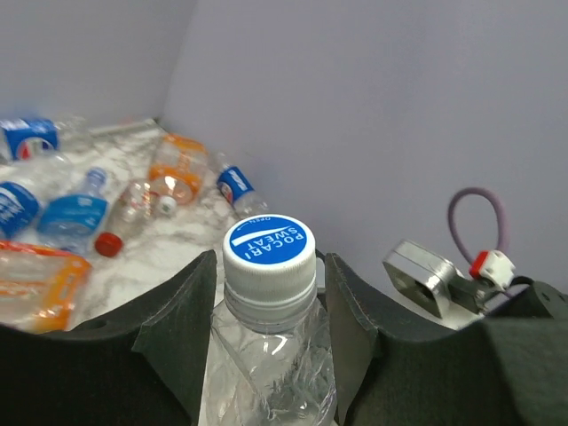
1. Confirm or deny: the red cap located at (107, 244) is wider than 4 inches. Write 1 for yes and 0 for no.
0
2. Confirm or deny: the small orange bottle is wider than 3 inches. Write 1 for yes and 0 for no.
1
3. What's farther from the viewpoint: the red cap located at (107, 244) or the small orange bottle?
small orange bottle
